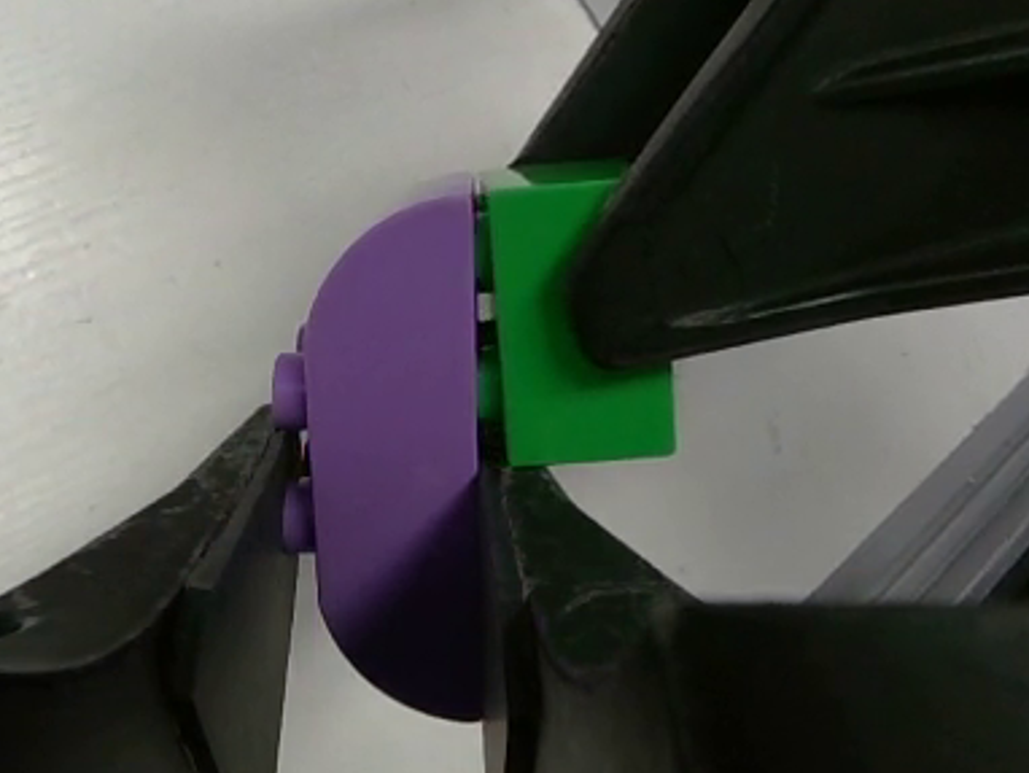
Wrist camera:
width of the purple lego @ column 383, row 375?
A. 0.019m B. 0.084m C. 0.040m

A

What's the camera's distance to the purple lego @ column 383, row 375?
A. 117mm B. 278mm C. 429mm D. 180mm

A

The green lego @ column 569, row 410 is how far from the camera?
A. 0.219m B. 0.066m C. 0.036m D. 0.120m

D

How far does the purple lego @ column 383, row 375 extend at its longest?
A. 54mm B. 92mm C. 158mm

A

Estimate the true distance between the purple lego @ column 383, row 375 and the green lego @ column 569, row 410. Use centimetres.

2.1cm

